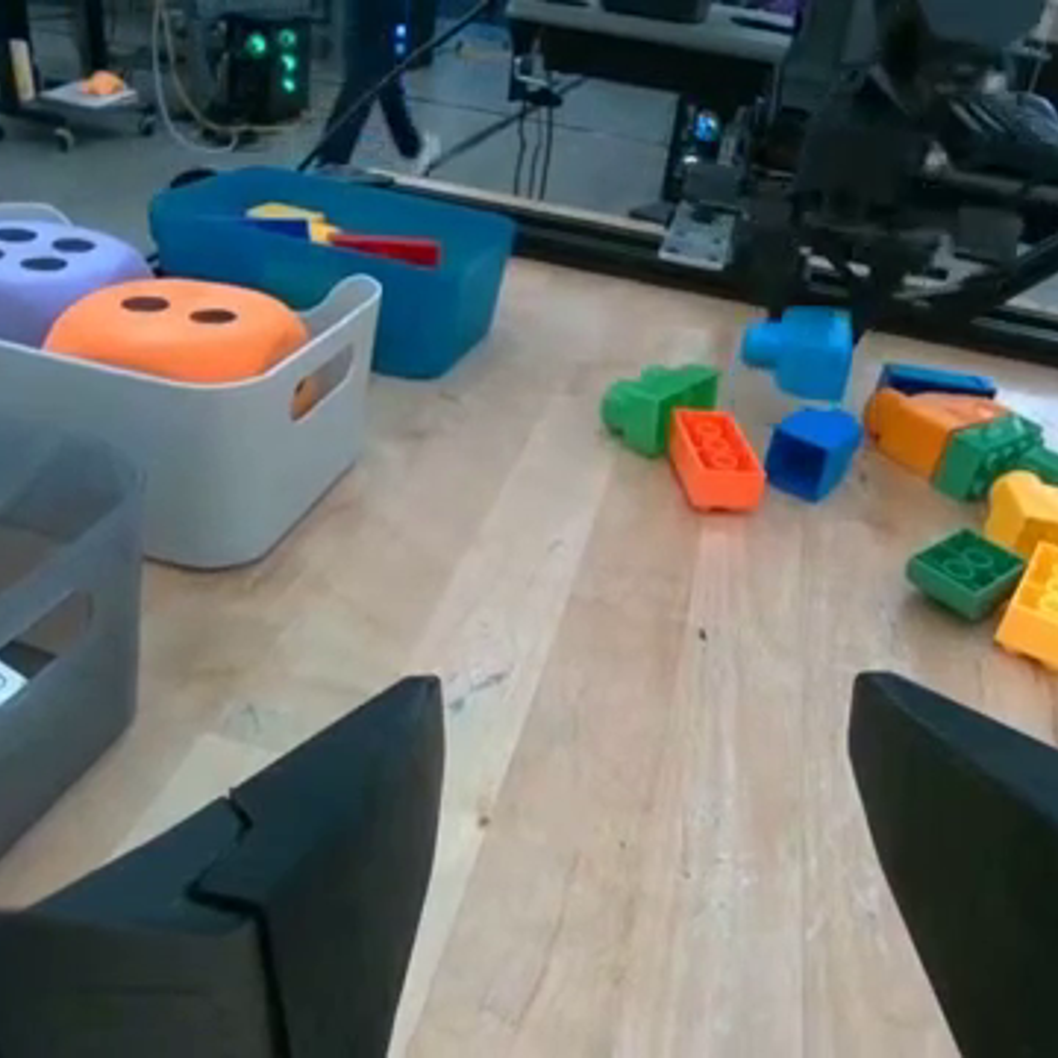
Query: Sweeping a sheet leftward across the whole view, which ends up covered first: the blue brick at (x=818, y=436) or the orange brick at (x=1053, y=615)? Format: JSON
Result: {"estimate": "the orange brick"}
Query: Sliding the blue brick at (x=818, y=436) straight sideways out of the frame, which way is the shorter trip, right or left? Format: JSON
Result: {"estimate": "right"}
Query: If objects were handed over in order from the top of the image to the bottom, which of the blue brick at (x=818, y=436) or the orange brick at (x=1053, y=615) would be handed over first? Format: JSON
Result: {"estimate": "the blue brick"}
